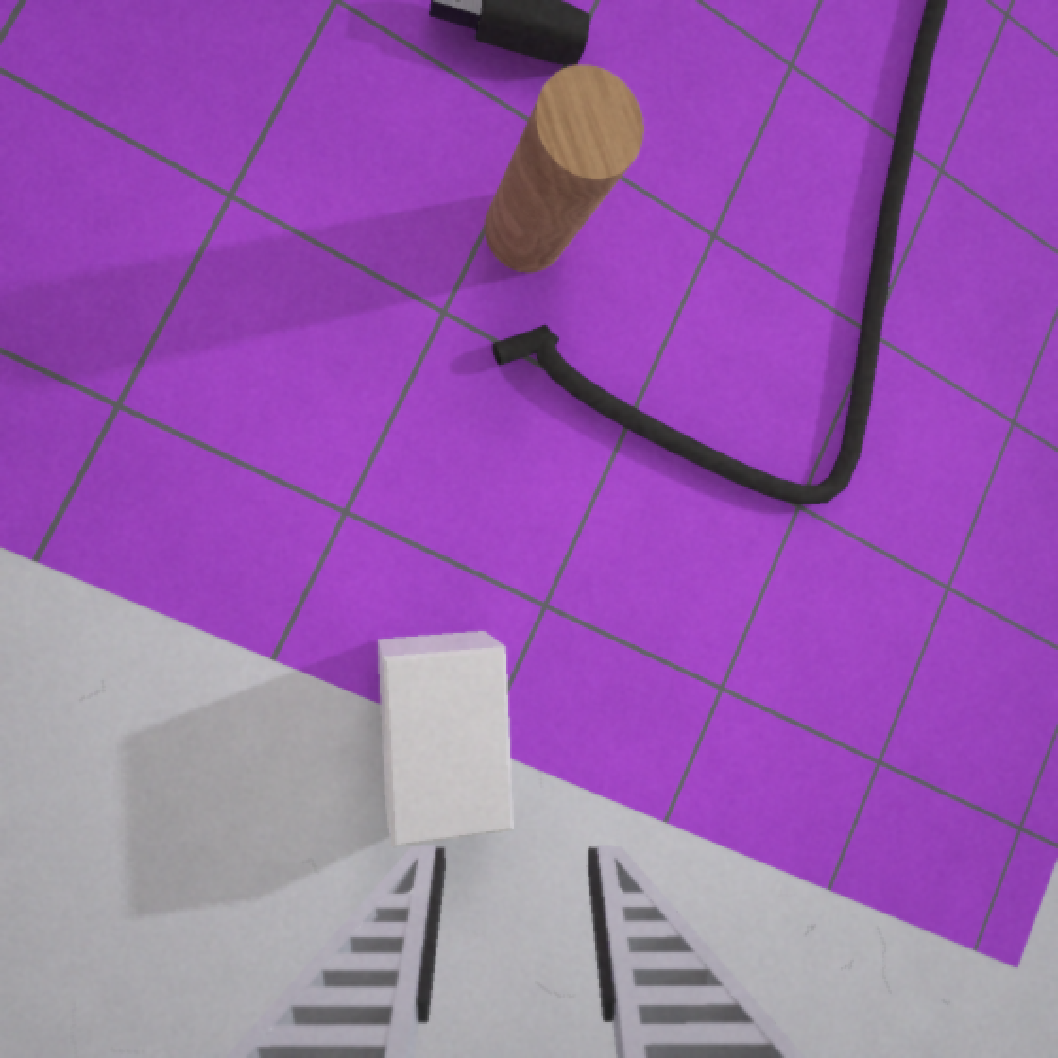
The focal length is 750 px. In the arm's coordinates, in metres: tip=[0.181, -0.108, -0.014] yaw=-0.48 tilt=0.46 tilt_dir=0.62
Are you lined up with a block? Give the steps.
Block: at (444, 737)
Where the gripper would land: (473, 773)
Error right in the picture ≈ -0.006 m
Error up in the picture ≈ 0.008 m
Picture right, in the arm's axes = (cos(yaw), sin(yaw)) = (cos(-0.48), sin(-0.48)) = (0.887, -0.462)
Picture up, in the arm's axes = (-sin(yaw), cos(yaw)) = (0.462, 0.887)
Move = error right × picture right + error up × picture up = -0.006 × (0.887, -0.462) + 0.008 × (0.462, 0.887) = (-0.002, 0.010) m
Target = tip + move = (0.181, -0.108) + (-0.002, 0.010) = (0.179, -0.098) m
Length of the move = √((-0.002)² + 0.010²) = 0.010 m
Lined up (within 0.02 m)? 0.010 < 0.02, so yes
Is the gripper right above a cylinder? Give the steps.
Cylinder: at (563, 165)
Where the gripper would land: (473, 773)
Error right in the picture ≈ 0.011 m
Error up in the picture ≈ 0.120 m
Picture right, in the arm's axes = (cos(yaw), sin(yaw)) = (cos(-0.48), sin(-0.48)) = (0.887, -0.462)
Picture up, in the arm's axes = (-sin(yaw), cos(yaw)) = (0.462, 0.887)
Move = error right × picture right + error up × picture up = 0.011 × (0.887, -0.462) + 0.120 × (0.462, 0.887) = (0.065, 0.101) m
Target = tip + move = (0.181, -0.108) + (0.065, 0.101) = (0.246, -0.007) m
Length of the move = √(0.065² + 0.101²) = 0.120 m
Lined up (within 0.02 m)? 0.120 ≥ 0.02, so no
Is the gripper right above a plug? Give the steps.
Plug: at (522, 25)
Where the gripper would land: (473, 773)
Error right in the picture ≈ 0.013 m
Error up in the picture ≈ 0.172 m
Picture right, in the arm's axes = (cos(yaw), sin(yaw)) = (cos(-0.48), sin(-0.48)) = (0.887, -0.462)
Picture up, in the arm's axes = (-sin(yaw), cos(yaw)) = (0.462, 0.887)
Move = error right × picture right + error up × picture up = 0.013 × (0.887, -0.462) + 0.172 × (0.462, 0.887) = (0.091, 0.147) m
Target = tip + move = (0.181, -0.108) + (0.091, 0.147) = (0.272, 0.039) m
Length of the move = √(0.091² + 0.147²) = 0.173 m
Lined up (within 0.02 m)? 0.173 ≥ 0.02, so no
